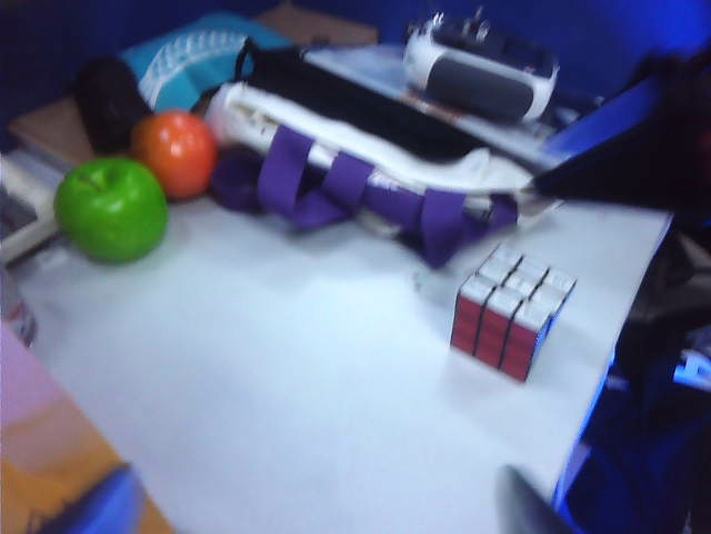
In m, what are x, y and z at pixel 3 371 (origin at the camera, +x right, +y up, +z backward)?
(-0.125, -0.035, -0.175)

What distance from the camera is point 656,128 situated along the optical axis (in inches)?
8.71

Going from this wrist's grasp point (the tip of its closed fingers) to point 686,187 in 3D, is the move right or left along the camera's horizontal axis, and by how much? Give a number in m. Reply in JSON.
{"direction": "right", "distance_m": 0.153}

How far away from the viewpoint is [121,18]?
57.8cm

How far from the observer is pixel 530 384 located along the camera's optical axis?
34.5 centimetres

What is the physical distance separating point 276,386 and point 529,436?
0.167 meters

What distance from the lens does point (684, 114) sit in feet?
0.687

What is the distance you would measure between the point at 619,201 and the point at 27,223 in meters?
0.418

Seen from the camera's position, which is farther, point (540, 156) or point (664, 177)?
point (540, 156)

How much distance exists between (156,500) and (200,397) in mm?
66

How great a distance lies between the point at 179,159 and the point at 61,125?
177mm

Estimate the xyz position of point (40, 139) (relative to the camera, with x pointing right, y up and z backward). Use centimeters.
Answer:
(-31.9, 12.7, -49.8)

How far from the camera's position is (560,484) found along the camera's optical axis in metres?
0.311

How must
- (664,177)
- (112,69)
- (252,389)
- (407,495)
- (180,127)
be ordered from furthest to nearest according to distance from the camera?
(112,69) → (180,127) → (252,389) → (407,495) → (664,177)

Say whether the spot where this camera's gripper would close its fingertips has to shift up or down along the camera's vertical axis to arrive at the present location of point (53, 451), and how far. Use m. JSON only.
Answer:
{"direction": "down", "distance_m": 0.029}

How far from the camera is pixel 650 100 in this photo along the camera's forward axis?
0.952ft

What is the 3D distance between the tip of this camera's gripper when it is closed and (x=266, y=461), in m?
0.230

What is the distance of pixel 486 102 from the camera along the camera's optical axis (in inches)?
19.19

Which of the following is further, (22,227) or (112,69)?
(112,69)

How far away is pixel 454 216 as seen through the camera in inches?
15.26

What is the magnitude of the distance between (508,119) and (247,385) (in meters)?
0.358

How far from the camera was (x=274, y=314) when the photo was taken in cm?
38.5

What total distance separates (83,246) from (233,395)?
0.571 feet

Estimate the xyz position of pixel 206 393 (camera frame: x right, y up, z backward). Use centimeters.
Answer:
(-10.6, -8.3, -33.7)

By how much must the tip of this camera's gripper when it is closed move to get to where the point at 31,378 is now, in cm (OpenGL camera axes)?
(-11.0, -0.2, -8.6)

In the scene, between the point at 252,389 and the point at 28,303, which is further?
the point at 28,303

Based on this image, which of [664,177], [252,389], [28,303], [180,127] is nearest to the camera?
[664,177]
